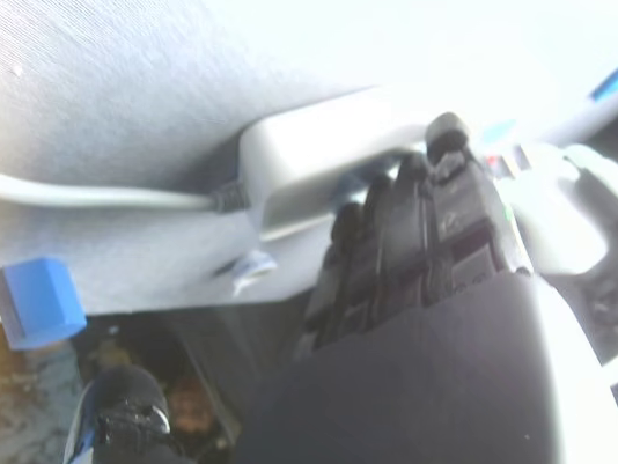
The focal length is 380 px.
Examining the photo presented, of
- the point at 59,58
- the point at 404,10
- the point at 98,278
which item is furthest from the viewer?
the point at 98,278

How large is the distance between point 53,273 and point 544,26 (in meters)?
0.274

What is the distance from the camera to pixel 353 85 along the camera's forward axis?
0.165 m

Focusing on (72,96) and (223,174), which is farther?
(223,174)

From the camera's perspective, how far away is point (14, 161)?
0.399ft

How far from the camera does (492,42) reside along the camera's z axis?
190 mm

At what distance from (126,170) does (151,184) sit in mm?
15

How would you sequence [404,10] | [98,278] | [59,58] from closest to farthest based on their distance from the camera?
1. [59,58]
2. [404,10]
3. [98,278]

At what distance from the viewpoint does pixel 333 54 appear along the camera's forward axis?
14.5cm

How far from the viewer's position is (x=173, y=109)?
0.133m

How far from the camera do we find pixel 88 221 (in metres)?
0.175

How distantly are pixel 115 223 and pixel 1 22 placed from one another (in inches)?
4.49

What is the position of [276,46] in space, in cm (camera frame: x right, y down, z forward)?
(-1.0, -5.9, 12.9)

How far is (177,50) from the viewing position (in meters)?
0.113

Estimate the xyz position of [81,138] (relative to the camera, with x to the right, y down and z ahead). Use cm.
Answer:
(-7.2, -2.9, 12.7)

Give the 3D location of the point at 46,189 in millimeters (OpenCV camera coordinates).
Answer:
(-91, -15, 137)

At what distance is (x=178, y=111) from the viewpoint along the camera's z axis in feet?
0.445

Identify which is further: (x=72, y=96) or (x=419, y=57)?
(x=419, y=57)

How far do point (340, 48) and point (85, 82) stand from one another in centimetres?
8.4

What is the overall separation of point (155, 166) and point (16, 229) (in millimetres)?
61

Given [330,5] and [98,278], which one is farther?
[98,278]

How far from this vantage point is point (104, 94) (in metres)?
0.115

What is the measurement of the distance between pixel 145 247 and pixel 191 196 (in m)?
0.066
